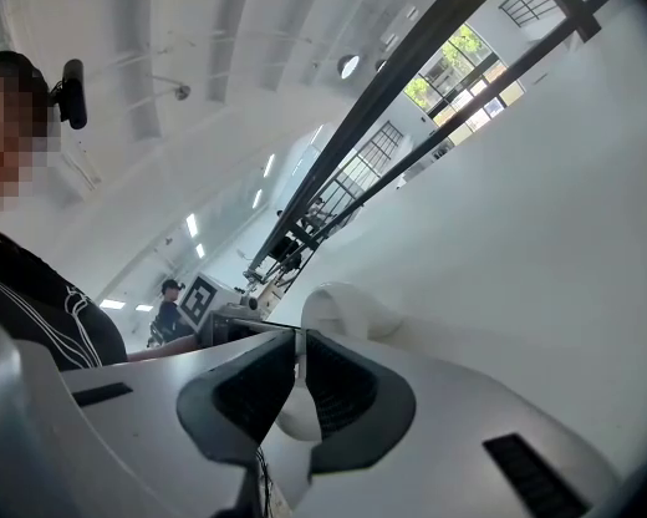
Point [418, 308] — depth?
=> 20.9 centimetres
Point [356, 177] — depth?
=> 486.9 centimetres
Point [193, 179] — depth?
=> 260.8 centimetres
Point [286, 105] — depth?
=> 399.3 centimetres
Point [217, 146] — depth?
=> 288.3 centimetres
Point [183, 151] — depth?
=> 247.5 centimetres
